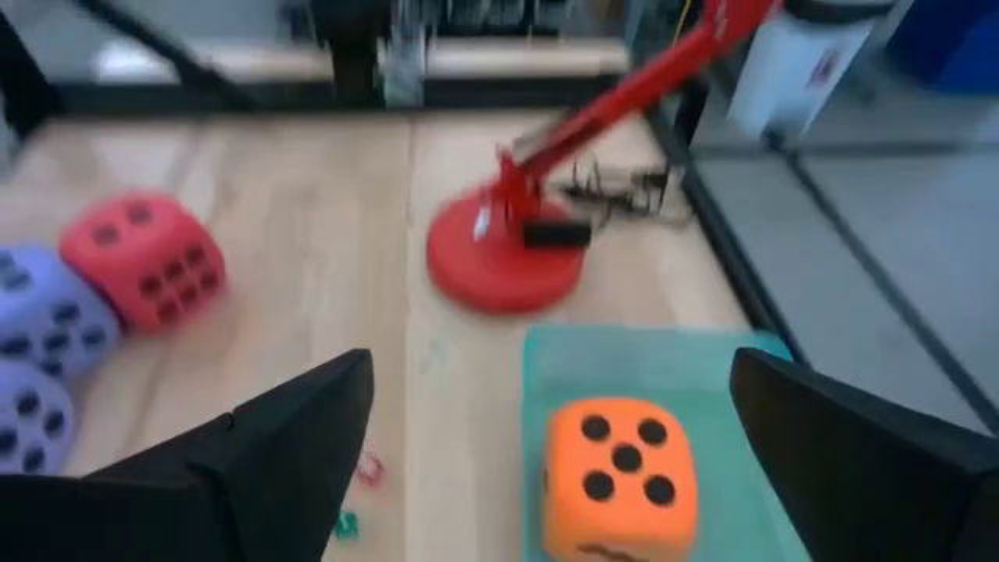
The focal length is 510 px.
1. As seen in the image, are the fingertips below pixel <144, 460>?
No.
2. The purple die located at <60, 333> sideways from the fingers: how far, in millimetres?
325 mm to the left.
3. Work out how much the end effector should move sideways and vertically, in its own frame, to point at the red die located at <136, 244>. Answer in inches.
Aligning the claw with the red die located at <136, 244> in the gripper's own frame takes 11.0 in to the left and 1.8 in down.
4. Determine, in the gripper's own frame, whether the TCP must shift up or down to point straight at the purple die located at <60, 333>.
To aim directly at the purple die located at <60, 333>, the end effector must shift, in its own frame, down.
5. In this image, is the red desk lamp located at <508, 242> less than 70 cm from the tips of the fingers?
yes
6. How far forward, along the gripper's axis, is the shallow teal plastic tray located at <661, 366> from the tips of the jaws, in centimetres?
25.1 cm forward.
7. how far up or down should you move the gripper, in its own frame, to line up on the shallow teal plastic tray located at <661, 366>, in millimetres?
Go 144 mm down.
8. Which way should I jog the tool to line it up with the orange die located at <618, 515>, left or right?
That's right.
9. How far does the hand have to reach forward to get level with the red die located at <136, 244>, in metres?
0.255 m ahead.
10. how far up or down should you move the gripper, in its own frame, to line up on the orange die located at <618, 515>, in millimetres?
The gripper's vertical error to the orange die located at <618, 515>, expressed in its own frame, is 150 mm down.
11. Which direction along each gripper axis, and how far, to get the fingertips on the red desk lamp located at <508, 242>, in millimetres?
It's 8 mm to the left, 71 mm down and 345 mm forward in the gripper's frame.
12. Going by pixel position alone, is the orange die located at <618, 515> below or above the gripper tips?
In the camera image, the orange die located at <618, 515> is below the gripper tips.
